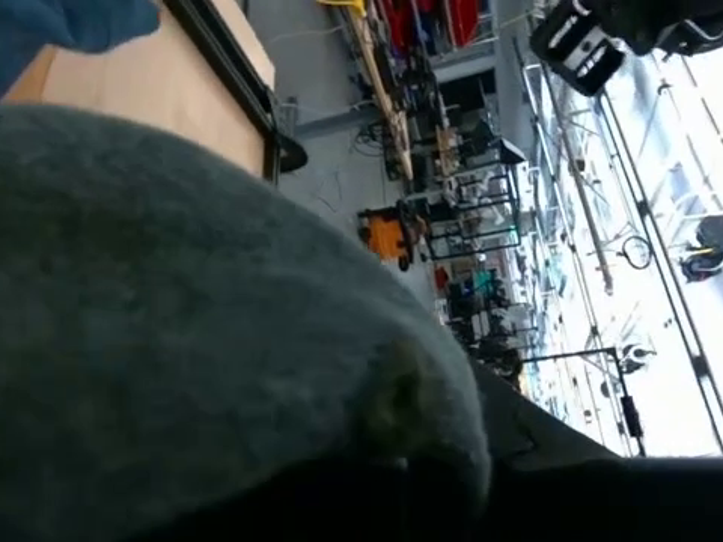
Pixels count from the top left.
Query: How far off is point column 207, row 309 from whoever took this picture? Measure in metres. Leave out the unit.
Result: 0.06
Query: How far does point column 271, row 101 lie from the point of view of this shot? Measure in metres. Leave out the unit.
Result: 0.81
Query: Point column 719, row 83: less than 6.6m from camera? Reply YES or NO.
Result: YES
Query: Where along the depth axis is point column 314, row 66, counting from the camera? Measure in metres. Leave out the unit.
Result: 4.08
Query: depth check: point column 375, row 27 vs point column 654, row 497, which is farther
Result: point column 375, row 27
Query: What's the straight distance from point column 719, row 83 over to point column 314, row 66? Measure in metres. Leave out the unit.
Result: 3.07
